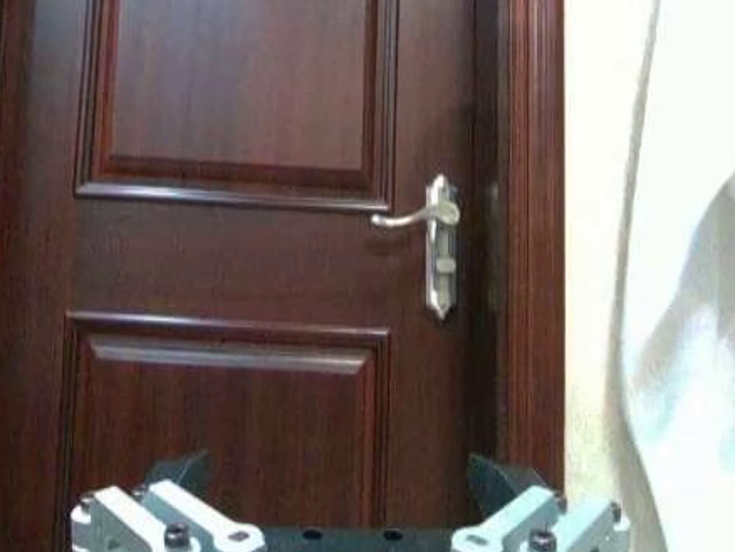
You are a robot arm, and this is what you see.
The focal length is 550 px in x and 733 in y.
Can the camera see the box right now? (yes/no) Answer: no
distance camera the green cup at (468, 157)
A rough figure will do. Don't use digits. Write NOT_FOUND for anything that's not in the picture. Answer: NOT_FOUND
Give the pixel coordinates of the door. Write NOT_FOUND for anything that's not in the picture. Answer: (255, 213)
